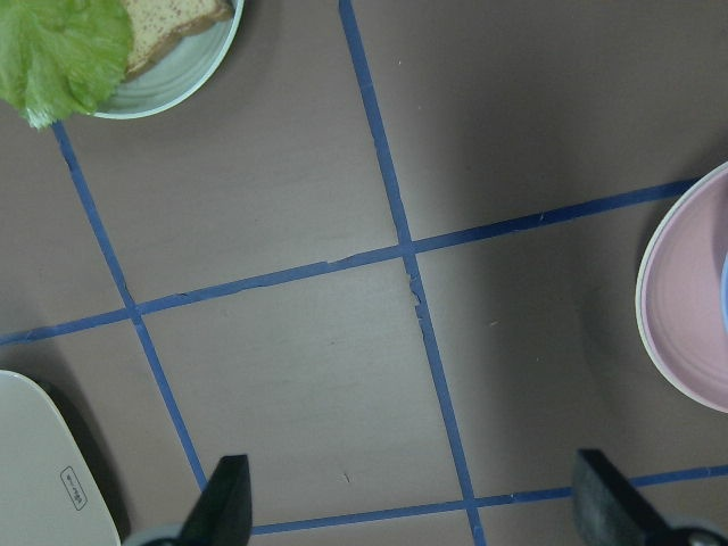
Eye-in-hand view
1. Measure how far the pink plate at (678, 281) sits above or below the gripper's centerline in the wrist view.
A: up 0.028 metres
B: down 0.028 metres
A
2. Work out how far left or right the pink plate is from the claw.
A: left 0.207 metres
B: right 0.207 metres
B
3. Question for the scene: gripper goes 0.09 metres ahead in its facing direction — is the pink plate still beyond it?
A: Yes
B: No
A
